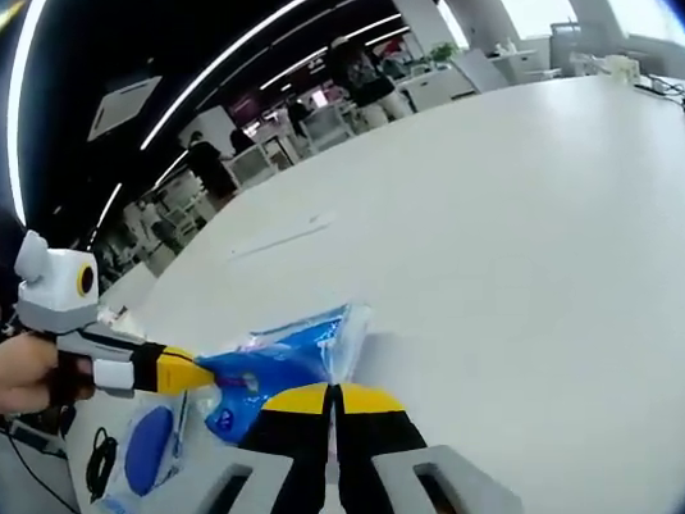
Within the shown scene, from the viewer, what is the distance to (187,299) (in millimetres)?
462

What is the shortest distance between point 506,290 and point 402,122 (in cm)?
73.3

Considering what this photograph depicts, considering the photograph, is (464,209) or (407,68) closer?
(464,209)

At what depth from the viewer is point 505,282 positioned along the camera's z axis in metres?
0.17

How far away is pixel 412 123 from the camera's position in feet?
2.20

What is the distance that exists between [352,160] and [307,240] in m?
0.33

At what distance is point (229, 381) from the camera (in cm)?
18.2

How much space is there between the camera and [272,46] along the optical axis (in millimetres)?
3894

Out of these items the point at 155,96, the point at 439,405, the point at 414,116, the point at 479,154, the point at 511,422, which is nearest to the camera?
the point at 511,422

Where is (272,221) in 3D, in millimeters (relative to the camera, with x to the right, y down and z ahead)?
(-148, -76, 556)

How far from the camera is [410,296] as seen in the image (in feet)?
0.69

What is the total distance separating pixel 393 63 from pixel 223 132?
368.9cm

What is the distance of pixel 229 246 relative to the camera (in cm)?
57.4

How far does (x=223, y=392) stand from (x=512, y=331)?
0.21m

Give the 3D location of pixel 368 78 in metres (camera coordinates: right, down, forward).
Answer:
(0.251, -1.630, 2.084)

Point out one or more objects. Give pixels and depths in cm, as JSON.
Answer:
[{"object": "pack", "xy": [279, 360], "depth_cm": 16.5}]

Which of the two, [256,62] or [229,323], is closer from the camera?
[229,323]

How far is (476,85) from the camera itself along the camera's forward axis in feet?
2.65
